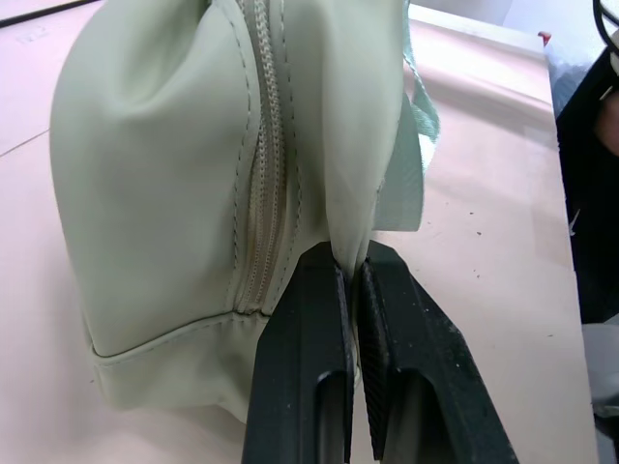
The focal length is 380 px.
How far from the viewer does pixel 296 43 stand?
0.249 ft

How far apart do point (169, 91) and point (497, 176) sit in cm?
29.1

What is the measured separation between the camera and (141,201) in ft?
0.276

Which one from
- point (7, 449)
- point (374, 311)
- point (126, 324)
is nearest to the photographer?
point (374, 311)

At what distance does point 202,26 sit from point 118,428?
139 mm

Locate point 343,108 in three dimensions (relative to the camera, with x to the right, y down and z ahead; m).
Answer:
(0.006, -0.024, 0.072)

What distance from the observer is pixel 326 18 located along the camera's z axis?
72 mm

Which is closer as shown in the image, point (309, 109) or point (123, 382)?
point (309, 109)

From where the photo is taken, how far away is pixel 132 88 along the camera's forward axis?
0.257 feet

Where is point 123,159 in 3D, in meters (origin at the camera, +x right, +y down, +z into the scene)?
(-0.040, -0.015, 0.079)

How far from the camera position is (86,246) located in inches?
3.46

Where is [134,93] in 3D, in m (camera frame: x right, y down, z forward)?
(-0.037, -0.029, 0.078)

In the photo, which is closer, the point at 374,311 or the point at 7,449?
the point at 374,311

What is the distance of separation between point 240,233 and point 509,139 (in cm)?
33.5

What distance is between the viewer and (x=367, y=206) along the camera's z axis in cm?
7.7

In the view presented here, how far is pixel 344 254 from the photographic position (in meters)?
0.080

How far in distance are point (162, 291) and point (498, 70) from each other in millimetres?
515

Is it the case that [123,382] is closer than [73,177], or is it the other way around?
[73,177]

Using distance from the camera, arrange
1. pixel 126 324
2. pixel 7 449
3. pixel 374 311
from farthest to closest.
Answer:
pixel 7 449 > pixel 126 324 > pixel 374 311

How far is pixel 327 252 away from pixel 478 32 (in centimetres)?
63.8

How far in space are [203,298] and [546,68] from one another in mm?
593

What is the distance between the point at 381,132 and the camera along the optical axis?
2.92 inches

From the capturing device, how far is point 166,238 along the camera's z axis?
0.296 ft
